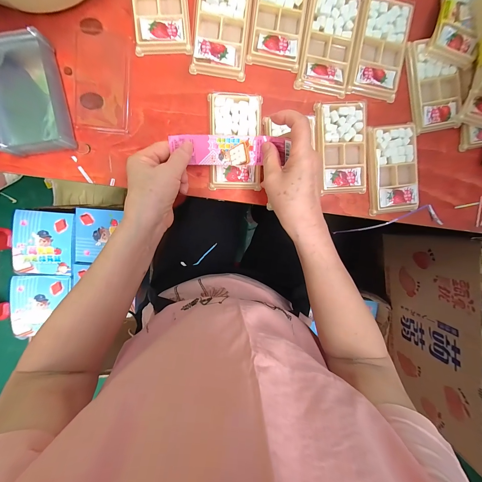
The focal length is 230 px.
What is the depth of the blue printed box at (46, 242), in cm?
59.7
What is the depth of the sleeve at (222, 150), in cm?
30.0
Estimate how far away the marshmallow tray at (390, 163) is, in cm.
35.9
